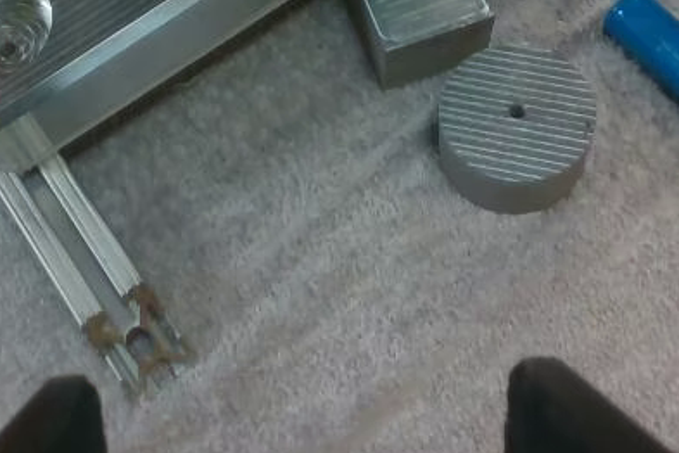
### Is the round ribbed disc narrow enough relative to a 2.8 cm gripper opening? Return JSON.
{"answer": false}

### Toward the square metal block seen at column 420, row 4, how far does the round ribbed disc seen at column 515, row 125 need to go in each camera direction: left/right, up/down, forward/back? Give it in centimetres. Use signs: + is left and down and forward. Return JSON.
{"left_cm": 2.7, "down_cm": -4.1, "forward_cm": 2.3}

